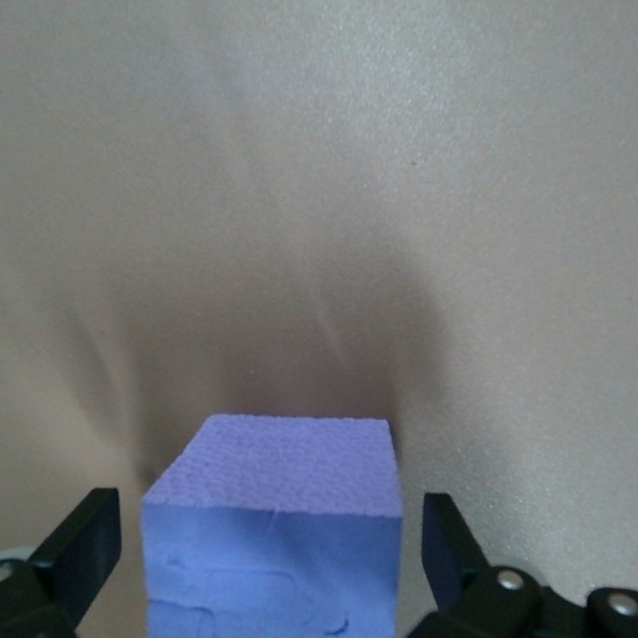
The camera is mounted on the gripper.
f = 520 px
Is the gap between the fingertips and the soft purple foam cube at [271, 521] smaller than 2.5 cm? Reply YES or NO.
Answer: NO.
